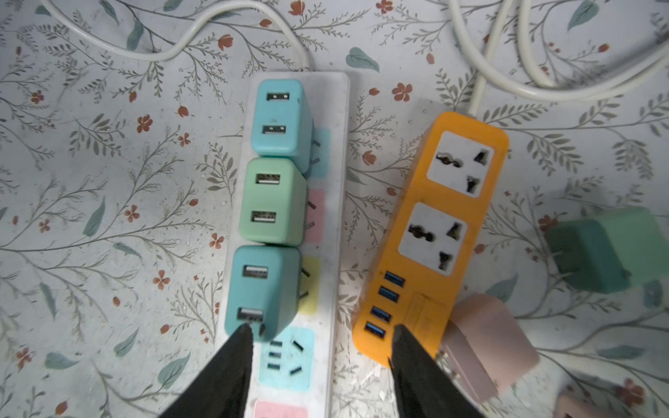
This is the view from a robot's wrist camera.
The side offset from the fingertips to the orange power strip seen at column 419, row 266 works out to 5.9 cm right.
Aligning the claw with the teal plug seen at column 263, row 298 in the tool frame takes 2.9 cm left and 0.3 cm up.
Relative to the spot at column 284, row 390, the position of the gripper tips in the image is higher.
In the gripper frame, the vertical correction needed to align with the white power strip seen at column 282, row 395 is 7.4 cm down.
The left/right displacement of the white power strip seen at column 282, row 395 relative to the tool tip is 2.6 cm left.
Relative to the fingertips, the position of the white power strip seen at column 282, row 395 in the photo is lower.
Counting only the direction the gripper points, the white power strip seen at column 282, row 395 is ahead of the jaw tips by 1.7 cm.
